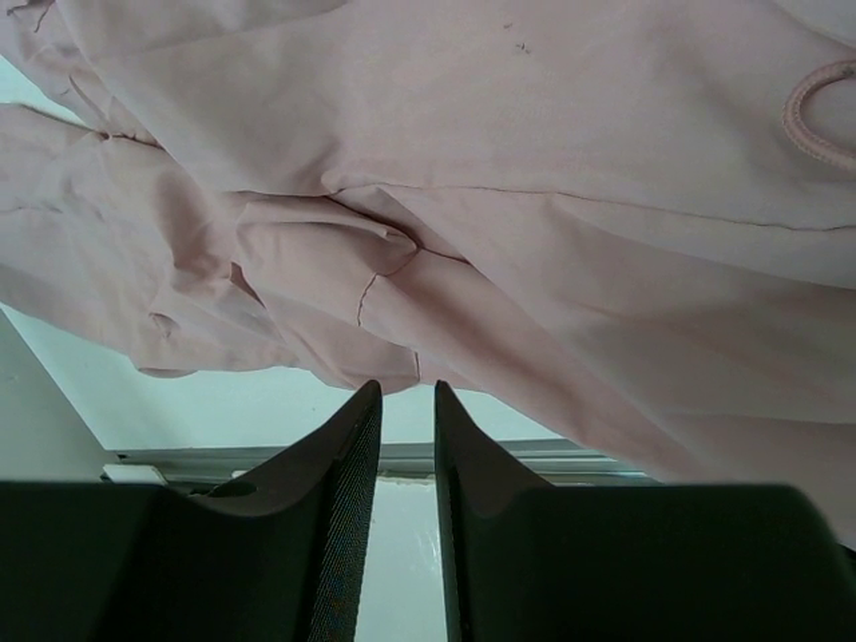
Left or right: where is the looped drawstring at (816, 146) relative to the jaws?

right

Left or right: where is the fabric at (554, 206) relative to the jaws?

right

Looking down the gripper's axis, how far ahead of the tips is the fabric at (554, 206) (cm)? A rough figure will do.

11

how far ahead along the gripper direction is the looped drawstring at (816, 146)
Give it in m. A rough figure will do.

0.07

